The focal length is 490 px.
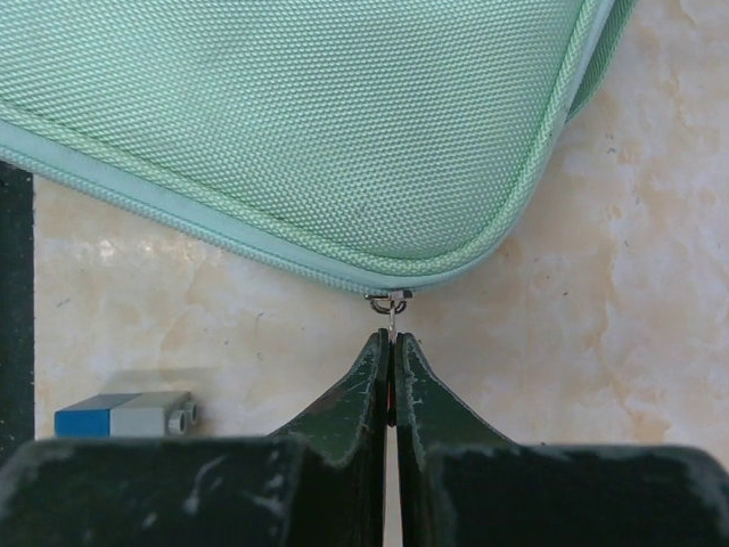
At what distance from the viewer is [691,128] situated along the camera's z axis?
0.24m

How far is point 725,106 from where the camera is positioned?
23.7cm

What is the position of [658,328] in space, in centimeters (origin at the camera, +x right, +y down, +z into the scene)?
(14.6, 2.7, 23.1)

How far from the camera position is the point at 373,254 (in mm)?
125

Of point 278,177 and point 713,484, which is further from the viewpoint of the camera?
point 278,177

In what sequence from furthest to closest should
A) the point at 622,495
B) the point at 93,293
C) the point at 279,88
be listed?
1. the point at 93,293
2. the point at 279,88
3. the point at 622,495

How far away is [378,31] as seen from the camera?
12.3 cm

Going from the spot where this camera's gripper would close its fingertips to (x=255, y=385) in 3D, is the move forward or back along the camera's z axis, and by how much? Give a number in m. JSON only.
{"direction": "forward", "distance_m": 0.073}

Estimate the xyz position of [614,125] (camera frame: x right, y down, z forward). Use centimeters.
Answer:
(12.4, -7.3, 23.4)

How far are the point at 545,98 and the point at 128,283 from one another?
0.18 meters

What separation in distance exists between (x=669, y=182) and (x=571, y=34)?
5.42 inches

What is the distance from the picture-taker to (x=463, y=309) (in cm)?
22.7

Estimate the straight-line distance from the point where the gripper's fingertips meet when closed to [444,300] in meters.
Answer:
0.08

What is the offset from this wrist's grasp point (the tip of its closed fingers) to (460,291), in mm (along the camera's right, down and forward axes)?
(36, -13, 79)

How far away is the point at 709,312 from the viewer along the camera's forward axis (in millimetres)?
232

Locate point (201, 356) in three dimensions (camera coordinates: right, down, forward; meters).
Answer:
(-0.071, 0.036, 0.221)

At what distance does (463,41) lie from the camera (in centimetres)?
12.7

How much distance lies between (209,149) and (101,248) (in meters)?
0.13

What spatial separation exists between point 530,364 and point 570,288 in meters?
0.04

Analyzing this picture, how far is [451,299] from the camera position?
0.23 meters

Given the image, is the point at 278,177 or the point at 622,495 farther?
the point at 278,177

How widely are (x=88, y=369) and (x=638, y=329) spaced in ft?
0.83

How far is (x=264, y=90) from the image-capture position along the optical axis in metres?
0.12

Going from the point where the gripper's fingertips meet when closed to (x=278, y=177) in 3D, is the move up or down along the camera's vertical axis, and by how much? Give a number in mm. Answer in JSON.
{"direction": "up", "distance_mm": 44}

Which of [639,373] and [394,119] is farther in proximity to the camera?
[639,373]

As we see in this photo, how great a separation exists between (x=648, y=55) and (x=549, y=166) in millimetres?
80

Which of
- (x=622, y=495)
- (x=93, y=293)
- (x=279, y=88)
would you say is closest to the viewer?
(x=622, y=495)
